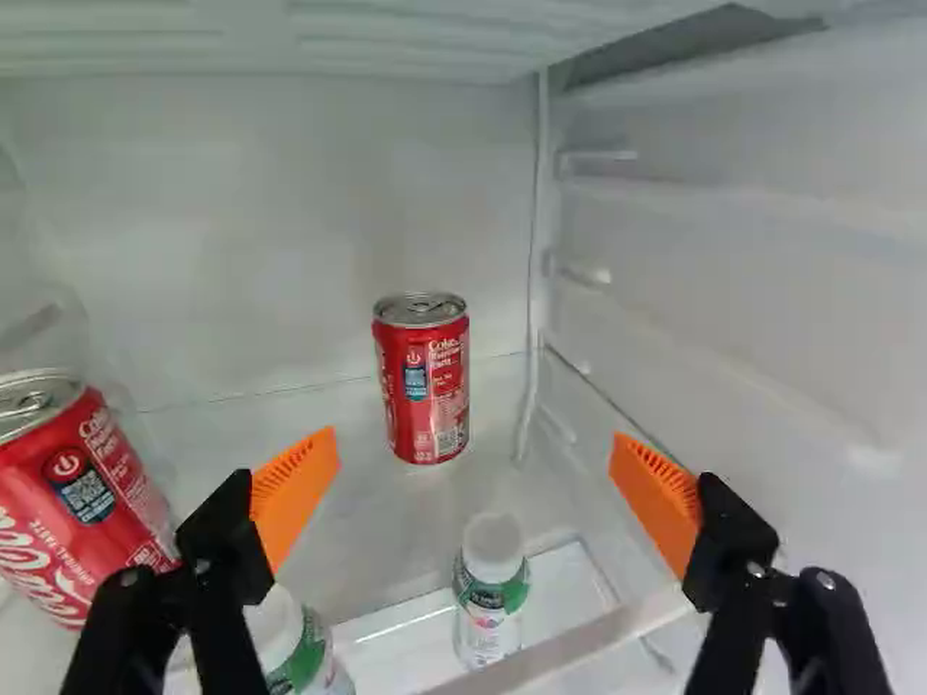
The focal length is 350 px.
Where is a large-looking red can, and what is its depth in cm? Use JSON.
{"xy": [420, 329], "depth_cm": 18.2}
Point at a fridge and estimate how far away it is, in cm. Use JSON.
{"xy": [664, 196], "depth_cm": 21.2}
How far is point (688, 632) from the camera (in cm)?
25.0
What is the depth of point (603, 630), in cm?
15.0
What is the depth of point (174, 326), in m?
0.269
